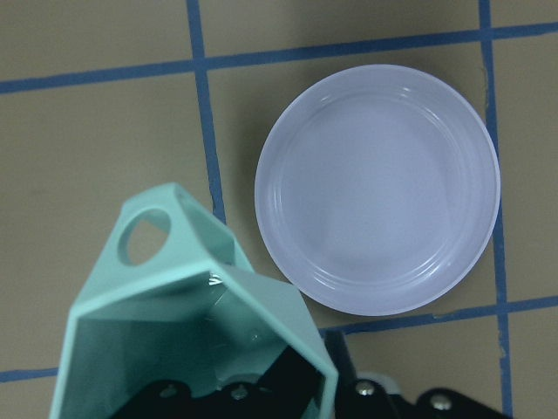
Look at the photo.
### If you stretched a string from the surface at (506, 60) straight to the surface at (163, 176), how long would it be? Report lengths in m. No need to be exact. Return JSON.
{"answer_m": 0.31}

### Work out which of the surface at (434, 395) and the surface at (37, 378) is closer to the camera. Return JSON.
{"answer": "surface at (434, 395)"}

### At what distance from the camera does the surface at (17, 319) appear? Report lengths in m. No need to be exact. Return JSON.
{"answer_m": 0.35}

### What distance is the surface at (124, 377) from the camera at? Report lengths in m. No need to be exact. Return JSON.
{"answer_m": 0.15}

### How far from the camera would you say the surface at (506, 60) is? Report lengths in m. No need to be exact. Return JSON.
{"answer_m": 0.34}

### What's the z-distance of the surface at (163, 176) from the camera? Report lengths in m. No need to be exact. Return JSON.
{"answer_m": 0.34}

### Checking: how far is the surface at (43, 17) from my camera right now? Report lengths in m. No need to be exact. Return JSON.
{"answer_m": 0.32}

